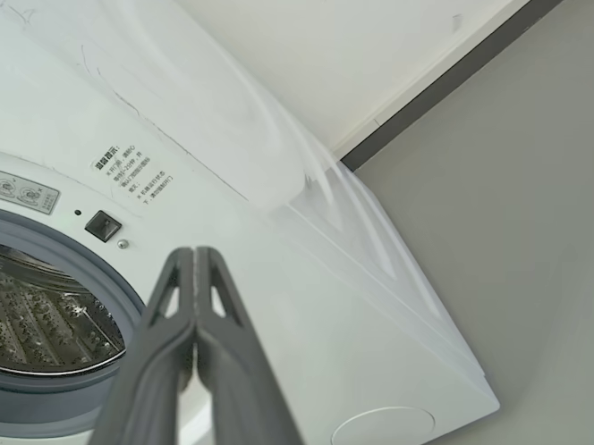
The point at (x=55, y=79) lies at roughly 9.4 in from the camera.
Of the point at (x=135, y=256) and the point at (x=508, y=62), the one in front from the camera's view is the point at (x=135, y=256).
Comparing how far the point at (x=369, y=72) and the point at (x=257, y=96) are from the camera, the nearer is the point at (x=257, y=96).
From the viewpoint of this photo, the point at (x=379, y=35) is 34.0 in away.
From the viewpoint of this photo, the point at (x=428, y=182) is 33.6 in away.
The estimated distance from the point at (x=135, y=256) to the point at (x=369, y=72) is 27.1 in.
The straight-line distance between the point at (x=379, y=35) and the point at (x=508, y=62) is 9.1 in.
